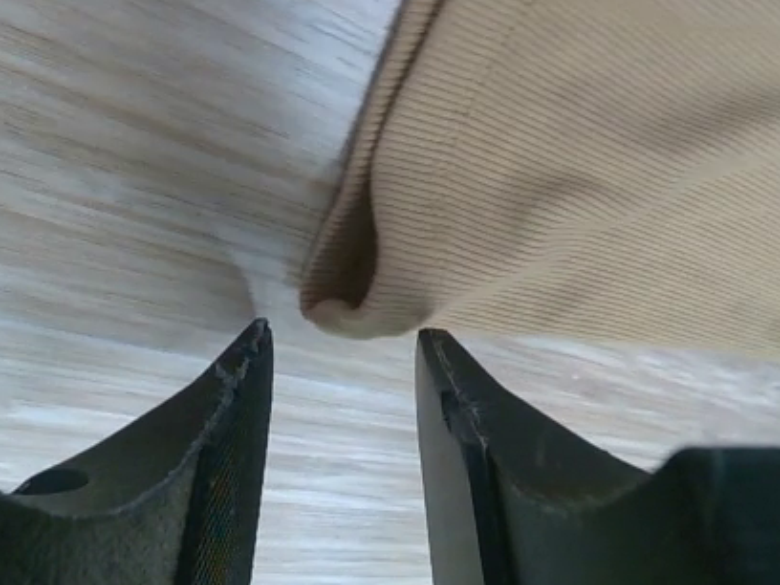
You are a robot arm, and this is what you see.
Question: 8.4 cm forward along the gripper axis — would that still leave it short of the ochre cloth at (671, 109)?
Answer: No

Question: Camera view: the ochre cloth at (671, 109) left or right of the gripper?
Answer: right

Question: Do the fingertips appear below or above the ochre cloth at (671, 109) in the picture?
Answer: Below

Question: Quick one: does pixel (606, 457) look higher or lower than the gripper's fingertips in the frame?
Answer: Lower

